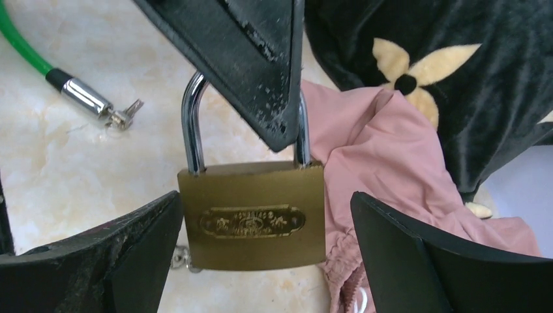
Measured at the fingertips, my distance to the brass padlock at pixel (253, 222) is 0.024 m.
